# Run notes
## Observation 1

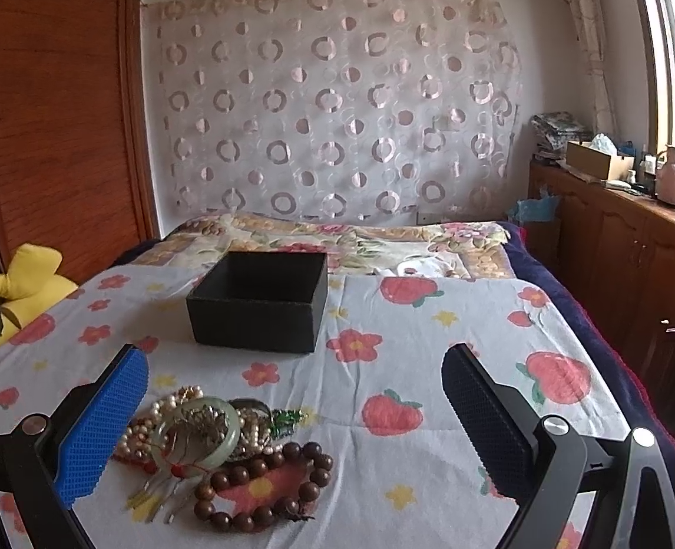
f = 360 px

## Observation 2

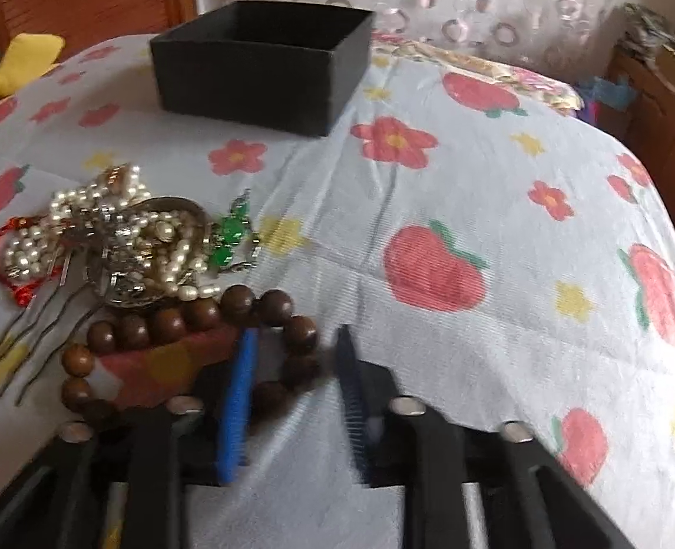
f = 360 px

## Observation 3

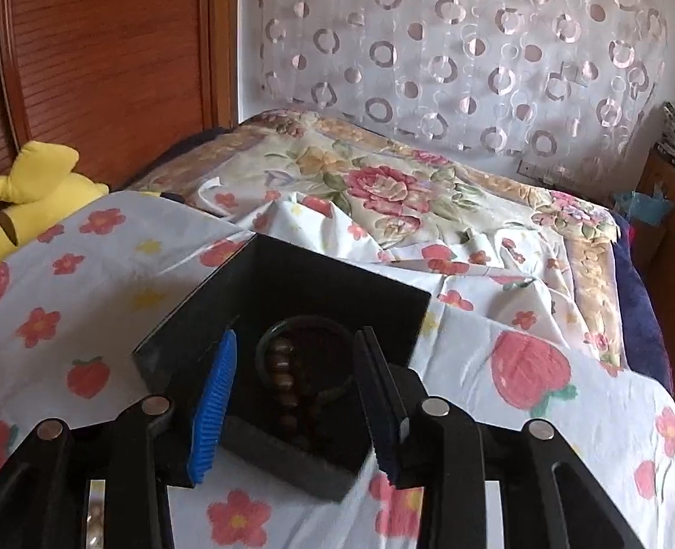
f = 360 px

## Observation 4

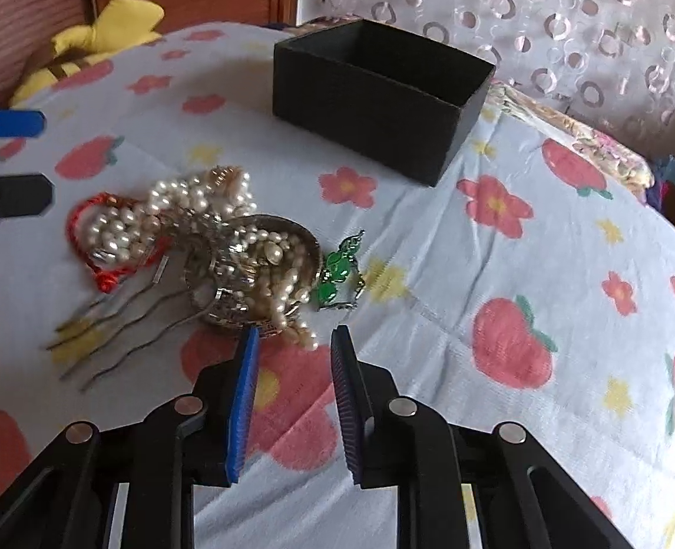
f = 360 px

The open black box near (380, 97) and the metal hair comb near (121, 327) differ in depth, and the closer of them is the metal hair comb.
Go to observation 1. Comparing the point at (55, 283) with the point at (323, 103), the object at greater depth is the point at (323, 103).
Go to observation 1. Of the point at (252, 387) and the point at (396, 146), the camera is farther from the point at (396, 146).
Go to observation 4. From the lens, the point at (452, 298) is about 16.9 cm away.
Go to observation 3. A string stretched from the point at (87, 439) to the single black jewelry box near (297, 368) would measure 17.1 cm.
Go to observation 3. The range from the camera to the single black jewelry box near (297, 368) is 22.9 cm.
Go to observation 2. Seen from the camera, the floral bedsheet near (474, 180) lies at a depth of 20.2 cm.
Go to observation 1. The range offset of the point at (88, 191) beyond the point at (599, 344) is 27.4 cm.
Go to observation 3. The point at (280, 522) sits 16.1 cm from the camera.
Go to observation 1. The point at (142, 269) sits 53.7 cm from the camera.
